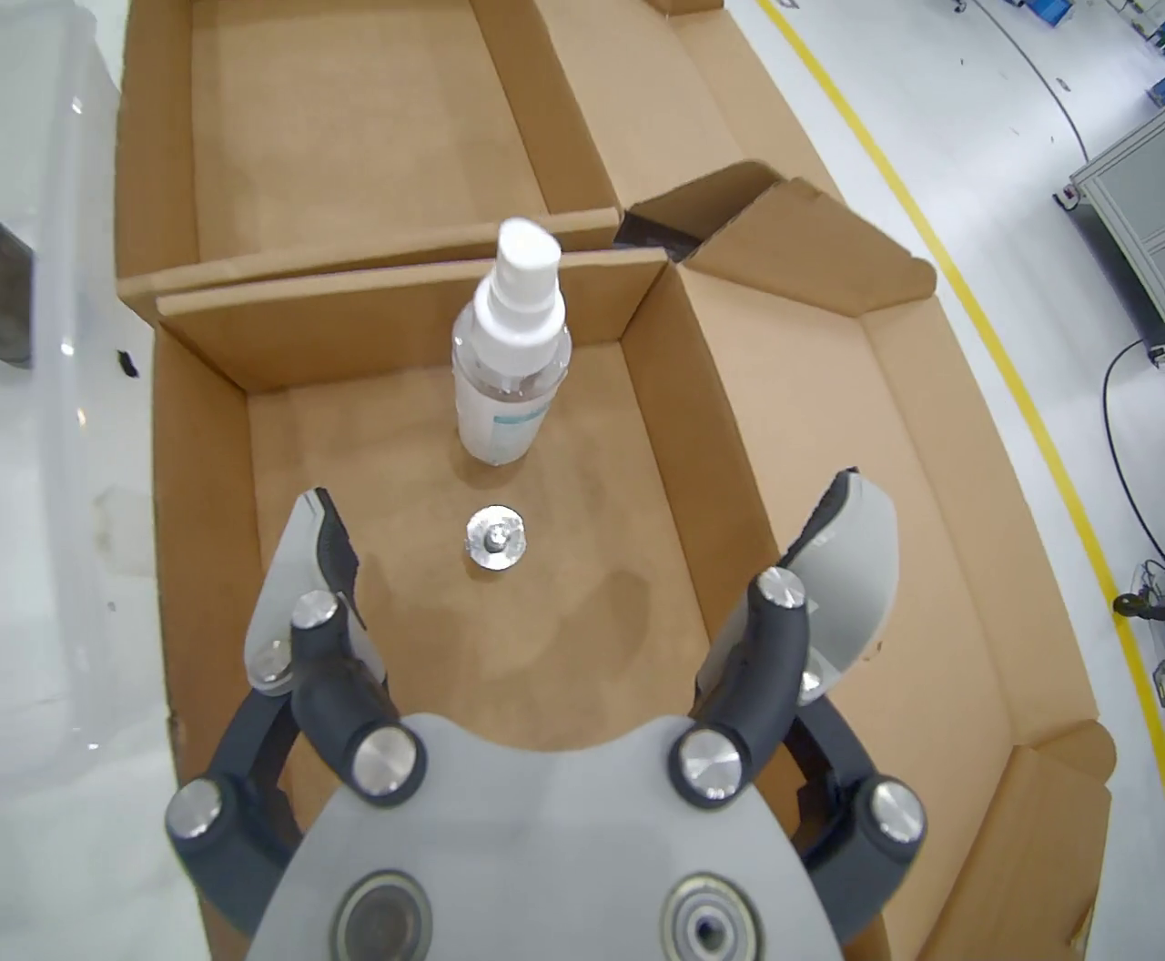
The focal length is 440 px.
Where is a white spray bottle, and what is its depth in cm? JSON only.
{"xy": [511, 338], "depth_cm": 12.2}
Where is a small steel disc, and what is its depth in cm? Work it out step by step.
Position in the image: (495, 531)
Opposite edges: (495, 505), (495, 570)
Size in pixels = 570 - 505 = 65 px
True size ≈ 3.2 cm
Depth = focal length · true size / size in pixels = 440 · 3.2 / 65 = 21.7 cm
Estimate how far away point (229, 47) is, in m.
0.268
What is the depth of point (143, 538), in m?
0.196
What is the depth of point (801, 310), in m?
0.260
